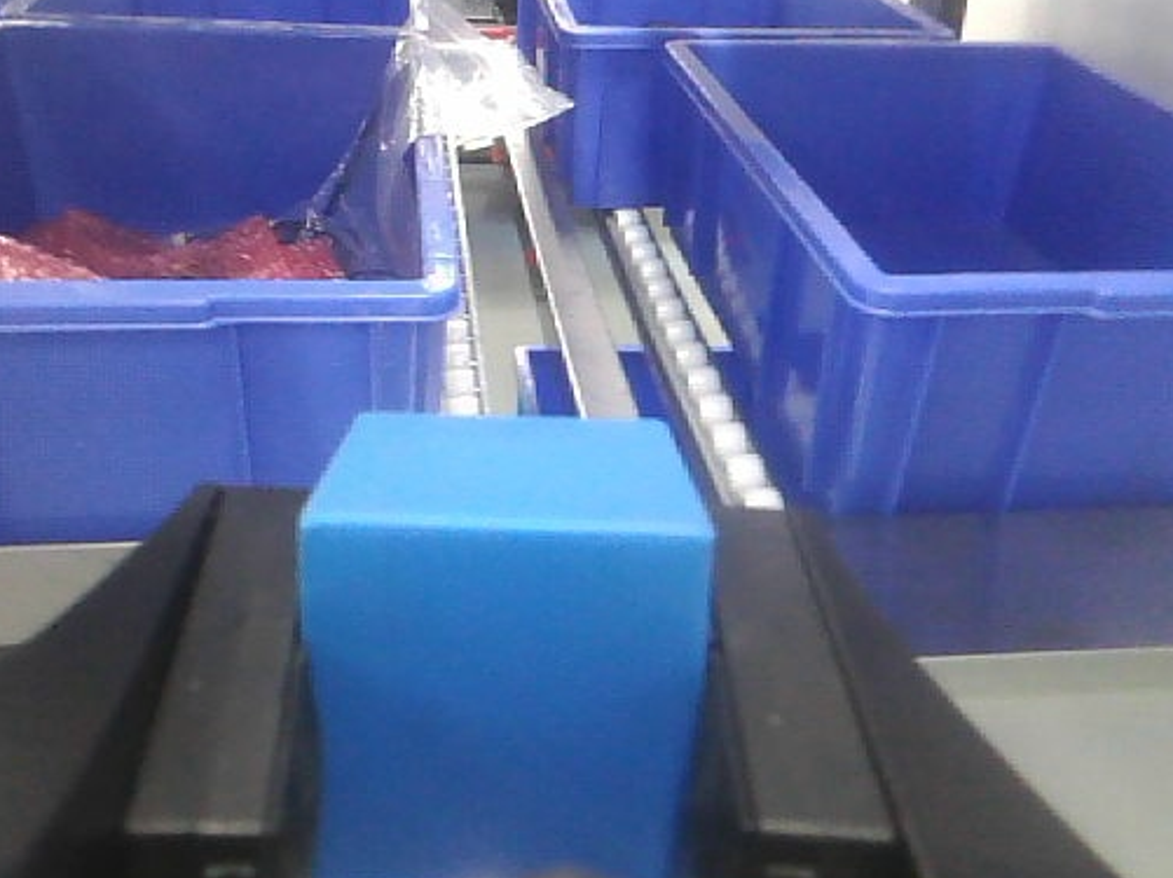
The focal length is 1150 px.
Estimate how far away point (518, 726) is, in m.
0.098
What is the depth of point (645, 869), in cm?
10.5
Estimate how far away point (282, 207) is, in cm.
96.7
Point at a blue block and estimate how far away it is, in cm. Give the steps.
Location: (506, 570)
Edge pixels: (310, 646), (703, 660)
Apparent size = sqrt((703 - 310)**2 + (660 - 646)**2) = 393 px
Actual size ~ 3.2 cm
Distance = focal length * actual size / apparent size = 1150 * 3.2 / 393 = 9.4 cm
